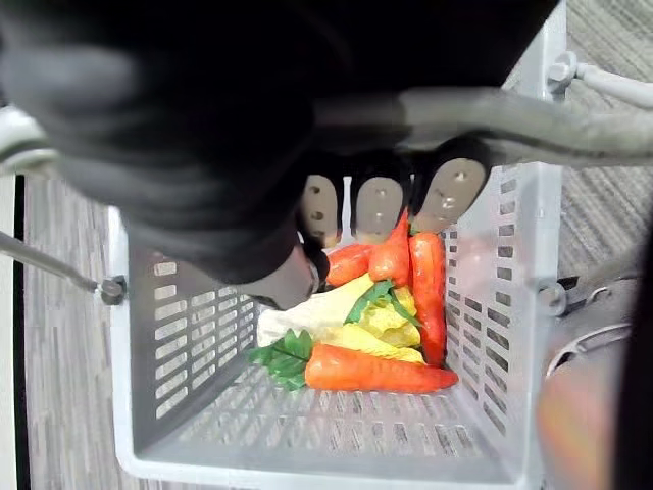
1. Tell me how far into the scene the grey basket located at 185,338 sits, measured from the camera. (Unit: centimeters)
about 26.6 centimeters
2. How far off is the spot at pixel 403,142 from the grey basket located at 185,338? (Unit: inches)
about 9.9 inches
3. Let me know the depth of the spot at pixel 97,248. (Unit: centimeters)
about 106.0 centimeters
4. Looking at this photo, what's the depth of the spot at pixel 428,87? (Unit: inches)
about 2.7 inches
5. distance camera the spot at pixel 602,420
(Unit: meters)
about 0.103 meters
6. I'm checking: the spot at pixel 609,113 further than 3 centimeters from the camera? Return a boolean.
true
